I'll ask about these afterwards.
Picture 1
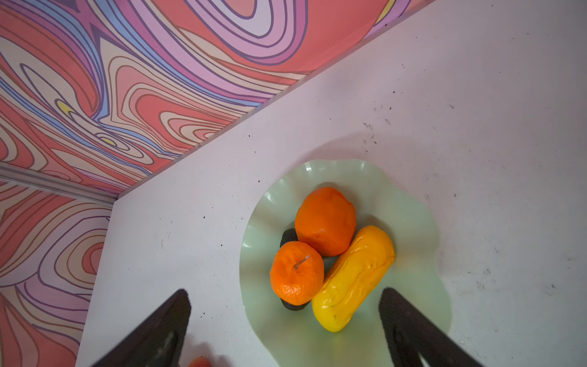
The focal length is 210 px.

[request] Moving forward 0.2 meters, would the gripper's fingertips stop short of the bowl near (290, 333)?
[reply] no
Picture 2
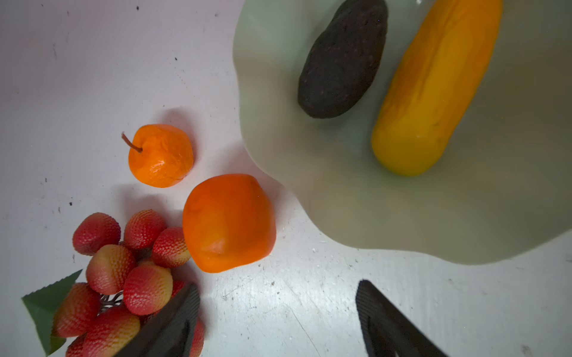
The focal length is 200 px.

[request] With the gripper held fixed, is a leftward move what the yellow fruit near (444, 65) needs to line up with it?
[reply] yes
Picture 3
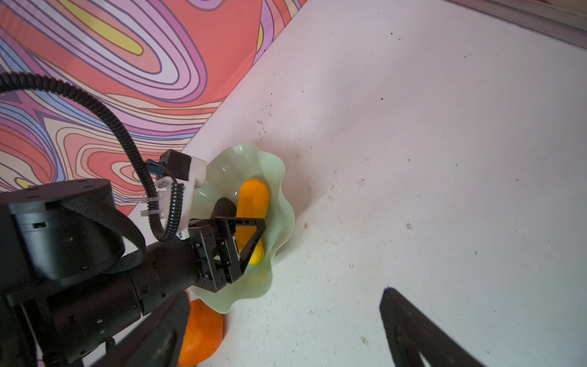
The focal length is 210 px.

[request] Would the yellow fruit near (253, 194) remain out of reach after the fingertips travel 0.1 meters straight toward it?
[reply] yes
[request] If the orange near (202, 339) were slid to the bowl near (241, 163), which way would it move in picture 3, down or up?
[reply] up
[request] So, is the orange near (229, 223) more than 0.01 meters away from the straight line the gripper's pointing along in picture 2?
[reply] yes
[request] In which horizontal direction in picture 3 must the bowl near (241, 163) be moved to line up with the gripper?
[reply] right
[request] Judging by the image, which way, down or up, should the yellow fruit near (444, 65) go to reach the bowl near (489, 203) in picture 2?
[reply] down
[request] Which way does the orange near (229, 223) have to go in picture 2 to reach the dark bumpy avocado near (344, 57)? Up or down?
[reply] up
